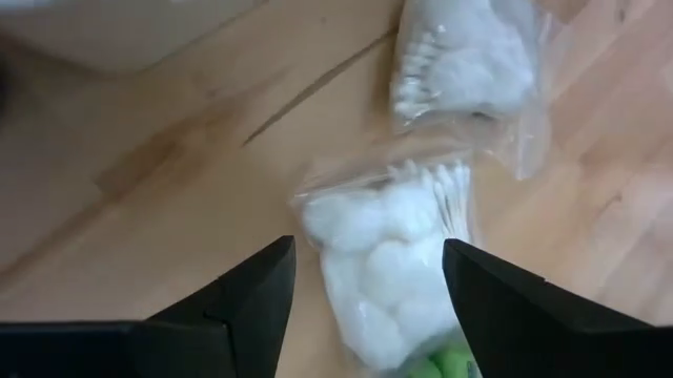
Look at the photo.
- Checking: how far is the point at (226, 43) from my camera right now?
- It's 0.133 m away.
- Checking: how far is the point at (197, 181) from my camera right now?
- It's 0.134 m away.
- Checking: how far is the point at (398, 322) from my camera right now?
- It's 0.146 m away.
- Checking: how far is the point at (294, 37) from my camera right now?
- It's 0.143 m away.
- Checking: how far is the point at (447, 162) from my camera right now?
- It's 0.177 m away.
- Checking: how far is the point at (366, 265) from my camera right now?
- It's 0.144 m away.
